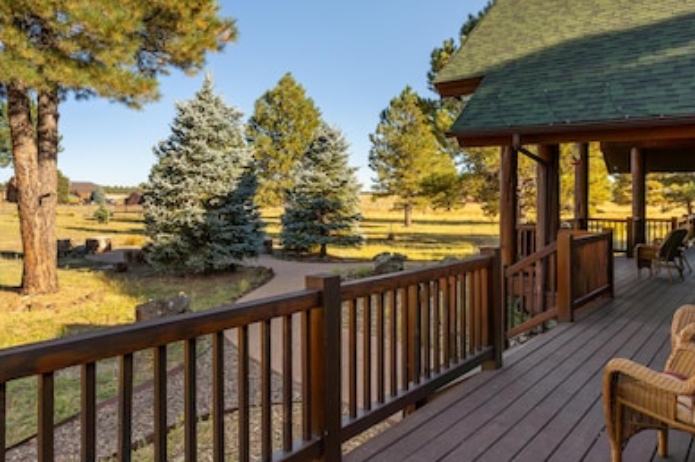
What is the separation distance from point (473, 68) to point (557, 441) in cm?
681

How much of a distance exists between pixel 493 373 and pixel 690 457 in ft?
4.76

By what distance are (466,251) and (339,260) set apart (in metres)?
4.53

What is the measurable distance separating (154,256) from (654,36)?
34.6 feet

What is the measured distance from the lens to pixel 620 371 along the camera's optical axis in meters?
2.51

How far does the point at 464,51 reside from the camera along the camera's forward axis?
9.12 meters

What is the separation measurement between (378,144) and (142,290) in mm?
14324

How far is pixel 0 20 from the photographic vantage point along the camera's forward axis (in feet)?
25.5

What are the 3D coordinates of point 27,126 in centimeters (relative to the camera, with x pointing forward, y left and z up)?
(912, 554, 185)

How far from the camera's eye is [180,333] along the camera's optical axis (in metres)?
1.94

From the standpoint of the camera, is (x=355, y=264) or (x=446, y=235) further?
(x=446, y=235)

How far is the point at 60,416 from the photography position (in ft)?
15.5

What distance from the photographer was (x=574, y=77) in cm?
696

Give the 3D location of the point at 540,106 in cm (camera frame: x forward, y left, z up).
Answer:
(670, -251, 164)

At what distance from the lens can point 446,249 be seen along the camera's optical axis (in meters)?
17.8

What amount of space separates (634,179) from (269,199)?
17.7 m

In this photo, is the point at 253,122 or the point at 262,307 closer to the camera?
the point at 262,307

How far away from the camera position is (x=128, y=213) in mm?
44919

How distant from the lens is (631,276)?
9.10 metres

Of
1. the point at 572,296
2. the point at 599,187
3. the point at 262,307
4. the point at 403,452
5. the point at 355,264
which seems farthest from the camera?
the point at 599,187

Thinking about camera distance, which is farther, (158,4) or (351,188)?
(351,188)

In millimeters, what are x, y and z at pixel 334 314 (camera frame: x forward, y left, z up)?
(2603, 63, -395)

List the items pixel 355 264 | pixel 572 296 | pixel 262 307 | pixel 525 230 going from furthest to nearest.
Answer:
pixel 355 264, pixel 525 230, pixel 572 296, pixel 262 307
